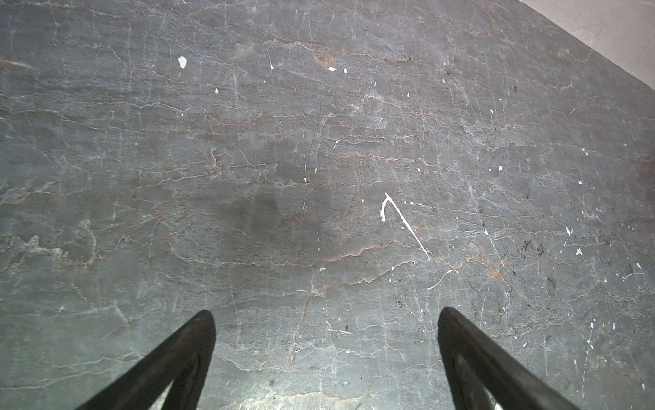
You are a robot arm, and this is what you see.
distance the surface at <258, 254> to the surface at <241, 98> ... 12.3 centimeters
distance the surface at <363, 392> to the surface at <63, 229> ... 22.5 centimeters
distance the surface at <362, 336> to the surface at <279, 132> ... 16.9 centimeters
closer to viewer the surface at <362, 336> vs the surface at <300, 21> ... The surface at <362, 336>
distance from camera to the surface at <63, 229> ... 14.3 centimeters
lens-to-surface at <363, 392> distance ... 16.7 centimeters
